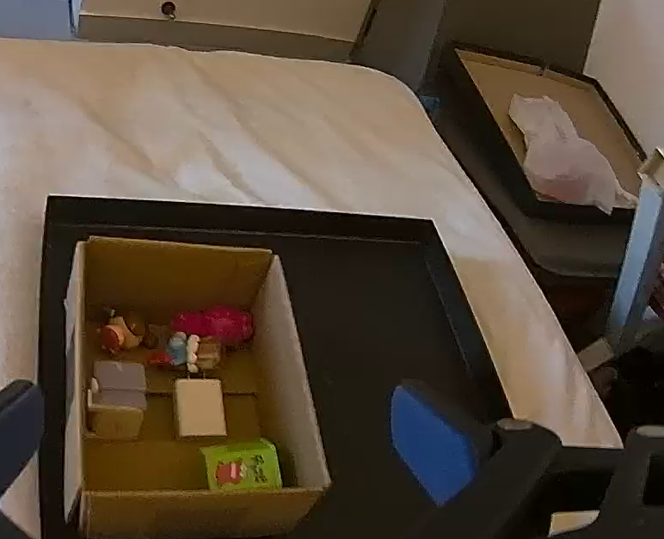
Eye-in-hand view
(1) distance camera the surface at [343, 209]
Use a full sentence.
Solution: Along the camera's viewing axis, the surface at [343, 209] is 0.749 metres out.
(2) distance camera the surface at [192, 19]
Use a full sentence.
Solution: Along the camera's viewing axis, the surface at [192, 19] is 1.817 metres out.
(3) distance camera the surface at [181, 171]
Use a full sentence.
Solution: Along the camera's viewing axis, the surface at [181, 171] is 0.706 metres out.
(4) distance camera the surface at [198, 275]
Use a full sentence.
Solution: Along the camera's viewing axis, the surface at [198, 275] is 0.496 metres out.
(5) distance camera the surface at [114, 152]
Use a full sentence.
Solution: Along the camera's viewing axis, the surface at [114, 152] is 0.681 metres out.
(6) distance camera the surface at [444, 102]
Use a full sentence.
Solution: Along the camera's viewing axis, the surface at [444, 102] is 1.042 metres out.
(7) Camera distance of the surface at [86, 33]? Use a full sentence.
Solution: Measured from the camera, the surface at [86, 33] is 1.691 metres away.
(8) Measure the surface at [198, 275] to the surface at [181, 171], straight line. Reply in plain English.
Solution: Straight-line distance, the surface at [198, 275] to the surface at [181, 171]: 0.248 metres.
